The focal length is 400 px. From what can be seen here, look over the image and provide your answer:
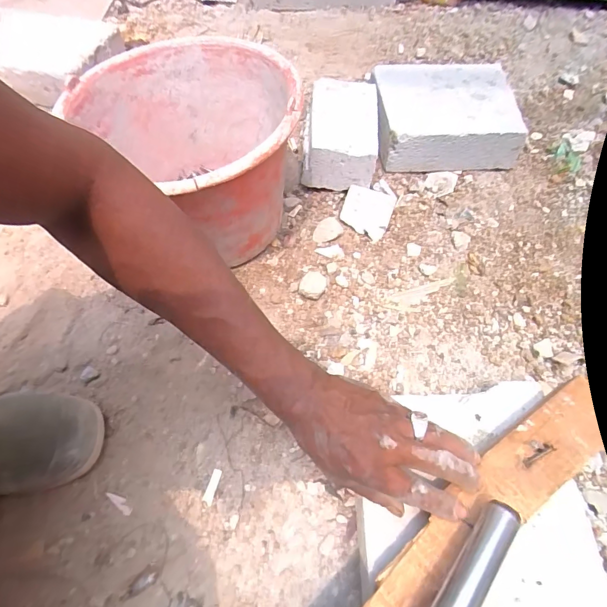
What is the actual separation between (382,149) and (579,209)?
1.035ft

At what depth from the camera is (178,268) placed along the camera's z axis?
292mm

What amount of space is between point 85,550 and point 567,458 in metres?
0.472

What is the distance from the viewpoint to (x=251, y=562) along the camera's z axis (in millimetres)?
408

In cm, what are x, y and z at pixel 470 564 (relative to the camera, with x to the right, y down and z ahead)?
(12.0, 18.7, 28.7)

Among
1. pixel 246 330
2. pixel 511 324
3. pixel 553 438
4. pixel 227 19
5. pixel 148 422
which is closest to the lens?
pixel 246 330

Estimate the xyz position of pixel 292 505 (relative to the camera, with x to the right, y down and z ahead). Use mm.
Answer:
(-12, 219, 434)

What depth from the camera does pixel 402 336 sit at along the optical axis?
524 millimetres

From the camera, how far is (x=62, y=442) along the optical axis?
1.321ft

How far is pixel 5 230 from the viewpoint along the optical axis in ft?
1.931

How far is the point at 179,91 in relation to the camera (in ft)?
1.850

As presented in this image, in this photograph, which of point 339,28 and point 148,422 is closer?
point 148,422

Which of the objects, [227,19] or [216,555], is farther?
[227,19]

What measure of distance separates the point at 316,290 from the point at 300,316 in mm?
44

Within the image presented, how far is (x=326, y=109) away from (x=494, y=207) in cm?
30.3

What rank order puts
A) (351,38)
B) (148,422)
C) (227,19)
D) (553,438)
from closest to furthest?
(553,438) → (148,422) → (351,38) → (227,19)

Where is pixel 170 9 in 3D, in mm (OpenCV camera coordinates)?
(-341, -754, 1023)

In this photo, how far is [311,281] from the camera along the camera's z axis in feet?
1.809

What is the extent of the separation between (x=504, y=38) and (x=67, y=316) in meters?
0.938

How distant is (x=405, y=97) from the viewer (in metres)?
0.635

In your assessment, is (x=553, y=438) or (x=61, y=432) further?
(x=61, y=432)

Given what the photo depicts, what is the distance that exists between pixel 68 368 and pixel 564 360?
60.6 cm

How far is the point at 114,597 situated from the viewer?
1.272 feet
